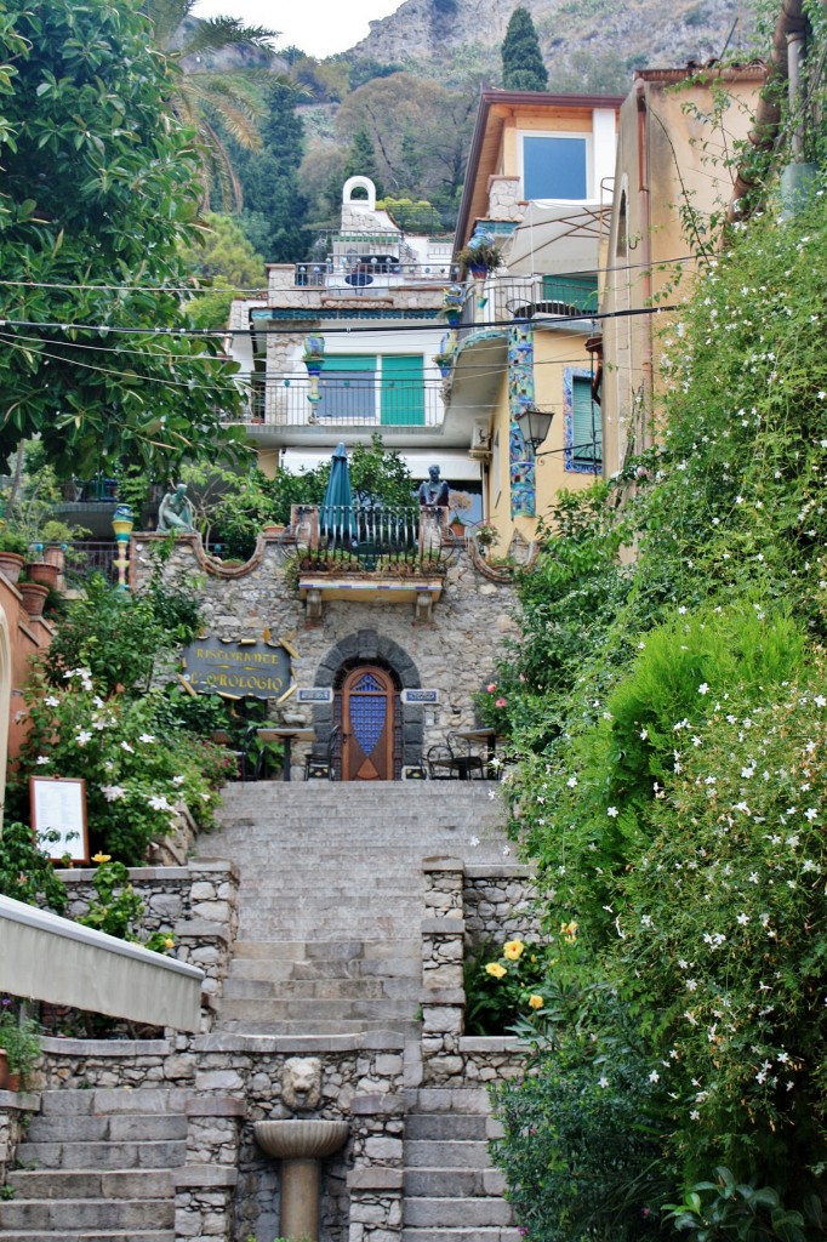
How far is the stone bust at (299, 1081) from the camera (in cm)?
1053.1
